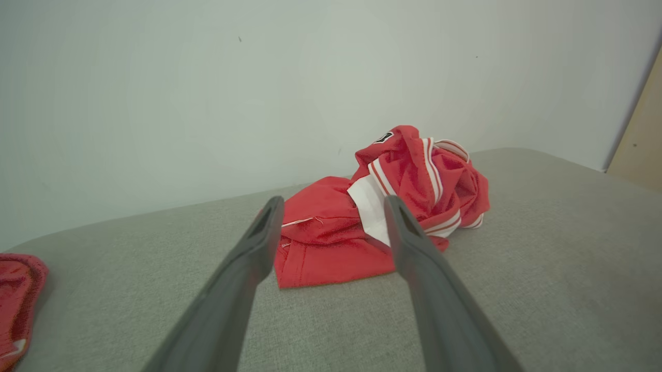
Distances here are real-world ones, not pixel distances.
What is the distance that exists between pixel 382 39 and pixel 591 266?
53.1 centimetres

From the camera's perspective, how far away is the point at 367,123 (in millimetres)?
603

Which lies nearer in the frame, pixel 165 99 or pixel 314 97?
pixel 165 99

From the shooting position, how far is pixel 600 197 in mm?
385

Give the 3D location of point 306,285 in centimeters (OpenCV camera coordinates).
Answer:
(-2.4, 8.4, 23.8)

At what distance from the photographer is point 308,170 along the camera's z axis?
1.993 ft

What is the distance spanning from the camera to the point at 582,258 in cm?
26.8

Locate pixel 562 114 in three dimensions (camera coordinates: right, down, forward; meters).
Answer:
(0.756, -0.276, 0.786)

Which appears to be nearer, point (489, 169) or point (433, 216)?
point (433, 216)

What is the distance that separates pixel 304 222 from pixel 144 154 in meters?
0.413

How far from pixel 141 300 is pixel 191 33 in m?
0.443

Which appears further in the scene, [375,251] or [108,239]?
[108,239]

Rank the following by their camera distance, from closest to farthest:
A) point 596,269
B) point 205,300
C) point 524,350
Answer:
point 205,300 → point 524,350 → point 596,269

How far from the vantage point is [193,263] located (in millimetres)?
273

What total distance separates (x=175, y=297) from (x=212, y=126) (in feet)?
1.218

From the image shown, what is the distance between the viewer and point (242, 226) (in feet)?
1.091

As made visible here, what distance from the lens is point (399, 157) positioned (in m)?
0.288

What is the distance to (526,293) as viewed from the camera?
0.229 metres

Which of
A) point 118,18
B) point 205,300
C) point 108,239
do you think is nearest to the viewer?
point 205,300

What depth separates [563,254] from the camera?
0.271 m

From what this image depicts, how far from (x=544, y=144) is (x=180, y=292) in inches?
42.37

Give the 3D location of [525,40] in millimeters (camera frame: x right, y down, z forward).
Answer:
(515, -422, 637)

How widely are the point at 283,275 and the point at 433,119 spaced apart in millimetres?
590
